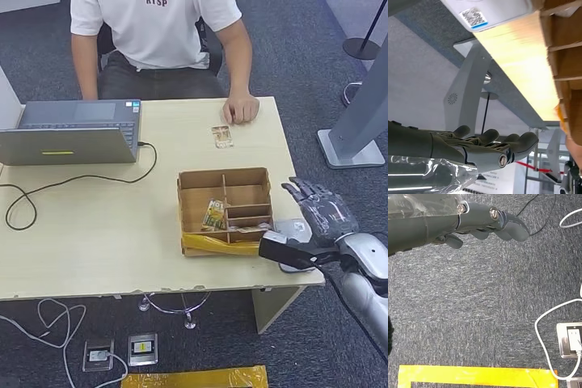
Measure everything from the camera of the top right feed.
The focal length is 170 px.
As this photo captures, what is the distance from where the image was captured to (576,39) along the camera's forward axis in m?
0.097

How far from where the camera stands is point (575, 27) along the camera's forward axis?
0.331 ft

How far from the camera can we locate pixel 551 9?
89mm

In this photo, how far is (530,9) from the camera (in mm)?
153
